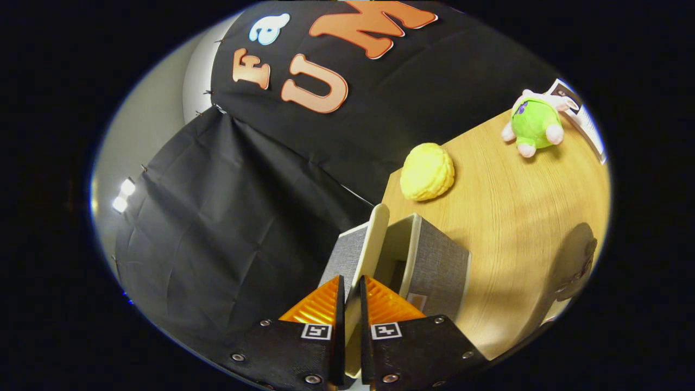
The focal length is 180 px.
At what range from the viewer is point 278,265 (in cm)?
70.8

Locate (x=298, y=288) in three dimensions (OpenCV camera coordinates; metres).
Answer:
(-0.245, 0.448, 0.702)

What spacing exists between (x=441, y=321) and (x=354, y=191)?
103.6 cm

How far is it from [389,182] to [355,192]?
37.7cm

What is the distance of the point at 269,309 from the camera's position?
613 millimetres

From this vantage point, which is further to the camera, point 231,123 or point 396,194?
point 231,123

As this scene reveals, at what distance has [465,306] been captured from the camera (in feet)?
0.678

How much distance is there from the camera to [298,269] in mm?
732

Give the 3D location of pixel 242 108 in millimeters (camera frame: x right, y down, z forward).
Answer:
(-670, -655, 783)

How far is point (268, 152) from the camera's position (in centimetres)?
87.3

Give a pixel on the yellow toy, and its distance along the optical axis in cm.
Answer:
(427, 171), 37.4 cm

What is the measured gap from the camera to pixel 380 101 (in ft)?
1.744

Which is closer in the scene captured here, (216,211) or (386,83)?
(386,83)

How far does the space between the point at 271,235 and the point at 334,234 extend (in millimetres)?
315

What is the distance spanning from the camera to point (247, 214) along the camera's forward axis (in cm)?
73.5

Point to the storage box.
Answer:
(429,260)

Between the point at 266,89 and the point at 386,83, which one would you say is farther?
the point at 266,89

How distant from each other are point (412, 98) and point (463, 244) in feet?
1.714

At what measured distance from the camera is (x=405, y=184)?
0.442 metres
